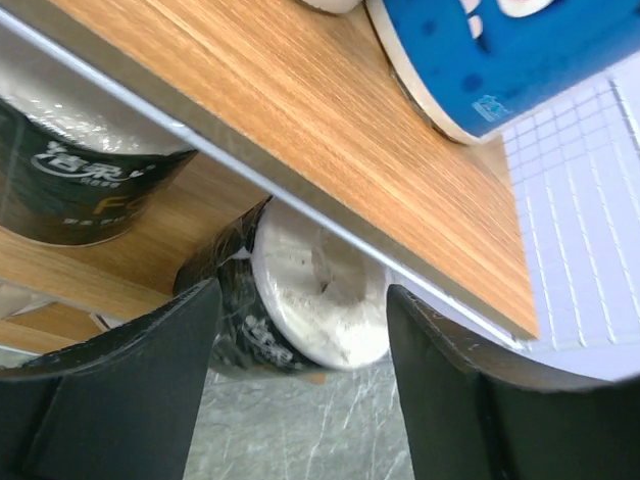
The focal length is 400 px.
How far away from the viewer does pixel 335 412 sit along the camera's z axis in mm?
635

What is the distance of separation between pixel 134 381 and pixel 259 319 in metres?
0.104

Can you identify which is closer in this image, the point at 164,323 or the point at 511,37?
the point at 164,323

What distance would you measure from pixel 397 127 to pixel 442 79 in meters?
0.032

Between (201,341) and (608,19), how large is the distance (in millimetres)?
179

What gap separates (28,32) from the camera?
86 millimetres

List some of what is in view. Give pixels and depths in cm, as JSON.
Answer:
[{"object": "shelf", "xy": [330, 120], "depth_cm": 13.5}, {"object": "black-wrapped roll", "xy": [326, 315], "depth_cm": 19.1}]

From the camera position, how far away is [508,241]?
221 mm

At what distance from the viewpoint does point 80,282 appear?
21.5 centimetres

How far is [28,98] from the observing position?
12.7 centimetres

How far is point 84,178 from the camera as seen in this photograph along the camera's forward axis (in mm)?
154

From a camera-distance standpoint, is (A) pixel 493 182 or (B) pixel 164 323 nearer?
(B) pixel 164 323

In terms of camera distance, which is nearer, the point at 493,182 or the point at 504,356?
the point at 504,356

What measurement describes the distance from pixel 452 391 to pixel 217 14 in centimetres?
11.4

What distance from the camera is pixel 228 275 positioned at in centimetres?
19.9

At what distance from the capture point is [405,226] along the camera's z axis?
0.487 ft

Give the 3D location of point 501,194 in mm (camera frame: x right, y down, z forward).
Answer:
(109, -27, 239)

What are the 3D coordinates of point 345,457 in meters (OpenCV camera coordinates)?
(0.040, 0.342, 0.622)
